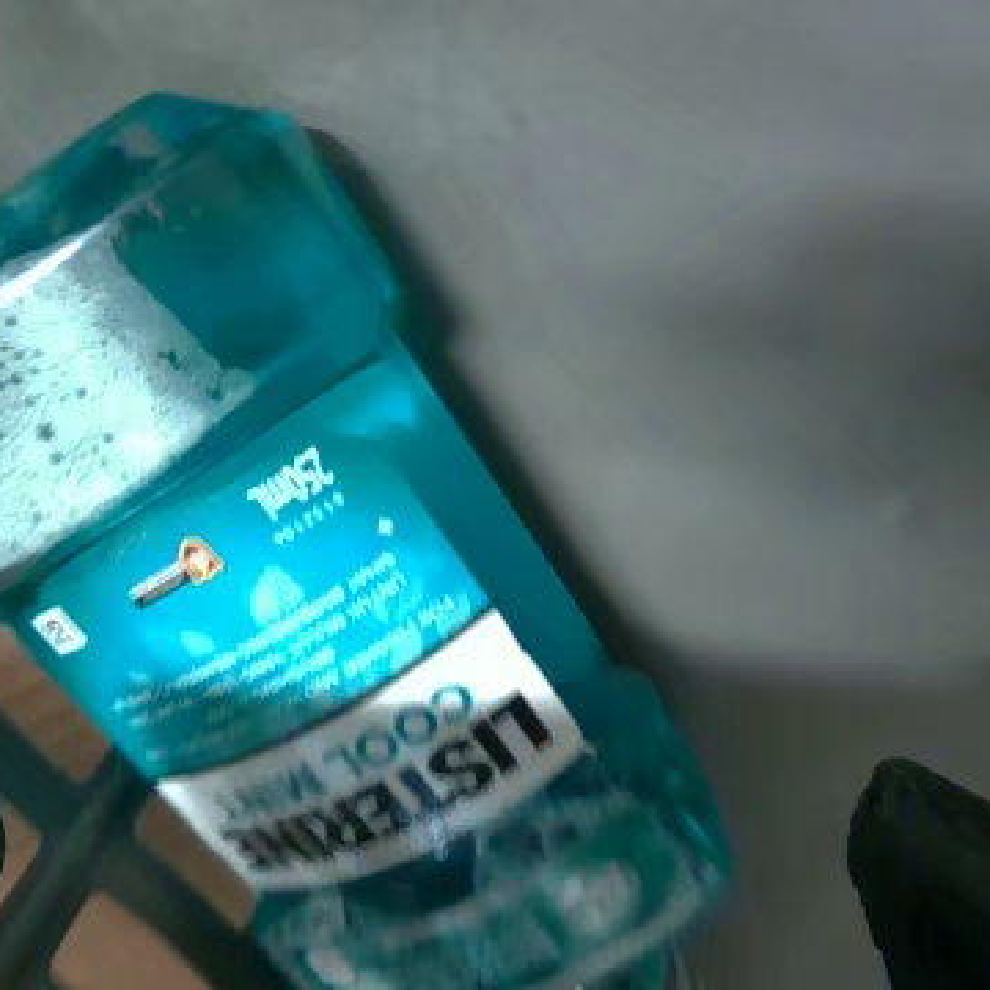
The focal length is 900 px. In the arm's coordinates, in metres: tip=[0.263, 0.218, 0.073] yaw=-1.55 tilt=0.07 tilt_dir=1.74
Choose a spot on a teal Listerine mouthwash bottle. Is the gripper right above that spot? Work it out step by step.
Teal Listerine mouthwash bottle: at (276, 589)
Going straight down, the gripper lands at: (423, 668)
Offset right in the image ≈ -0.019 m
Offset up in the image ≈ 0.011 m
Image right, in the arm's axes = (cos(yaw), sin(yaw)) = (cos(-1.55), sin(-1.55)) = (0.021, -1.000)
Image up, in the arm's axes = (-sin(yaw), cos(yaw)) = (1.000, 0.021)
Move = offset right × image right + offset up × image up = -0.019 × (0.021, -1.000) + 0.011 × (1.000, 0.021) = (0.011, 0.019) m
New position = tip + move = (0.263, 0.218) + (0.011, 0.019) = (0.274, 0.237) m
Distance to move = √(0.011² + 0.019²) = 0.022 m
Lined up (within 0.02 m)? 0.022 ≥ 0.02, so no
